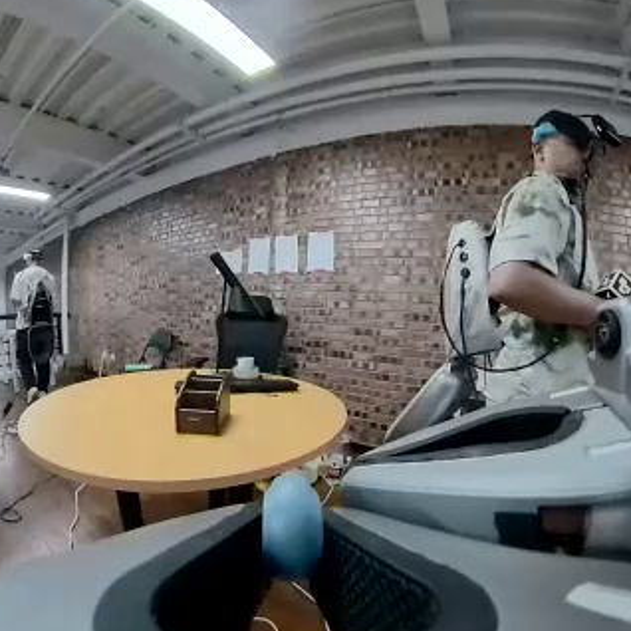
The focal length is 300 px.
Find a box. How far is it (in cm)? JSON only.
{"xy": [201, 401], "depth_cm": 70.9}
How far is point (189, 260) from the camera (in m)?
2.867
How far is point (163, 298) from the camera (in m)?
3.120
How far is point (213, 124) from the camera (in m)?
2.085
